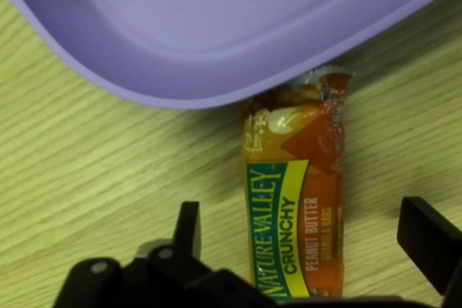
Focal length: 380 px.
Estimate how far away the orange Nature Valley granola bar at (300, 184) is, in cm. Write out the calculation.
Actual span: about 3.9 cm
Edge pixels: (245, 182), (342, 186)
Apparent span = sqrt((342 - 245)^2 + (186 - 182)^2) = 97 px
Depth = focal length * actual span / apparent span = 380 * 3.9 / 97 = 15.3 cm
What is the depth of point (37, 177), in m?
0.19
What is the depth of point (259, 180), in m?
0.15
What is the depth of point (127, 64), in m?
0.15
